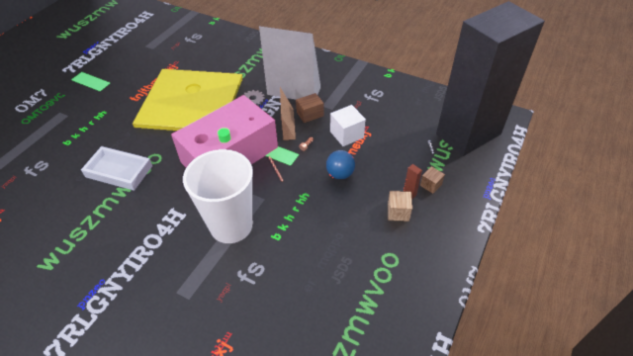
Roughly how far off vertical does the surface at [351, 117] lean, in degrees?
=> 90 degrees.
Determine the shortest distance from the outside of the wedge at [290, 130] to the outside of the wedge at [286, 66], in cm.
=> 2.5 centimeters.
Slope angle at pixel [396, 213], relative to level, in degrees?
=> 89 degrees.
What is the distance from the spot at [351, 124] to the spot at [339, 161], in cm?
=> 7.6 centimeters.
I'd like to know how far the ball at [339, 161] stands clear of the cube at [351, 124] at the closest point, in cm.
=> 3.5 centimeters.
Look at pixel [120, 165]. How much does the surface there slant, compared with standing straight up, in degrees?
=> 90 degrees.
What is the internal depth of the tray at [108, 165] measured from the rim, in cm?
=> 1.1 centimeters.
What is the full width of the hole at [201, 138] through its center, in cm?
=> 1.9 centimeters.
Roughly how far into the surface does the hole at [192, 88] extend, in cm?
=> 0.5 centimeters.
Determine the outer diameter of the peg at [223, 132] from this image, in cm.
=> 1.6 centimeters.
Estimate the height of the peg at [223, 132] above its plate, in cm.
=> 1.3 centimeters.
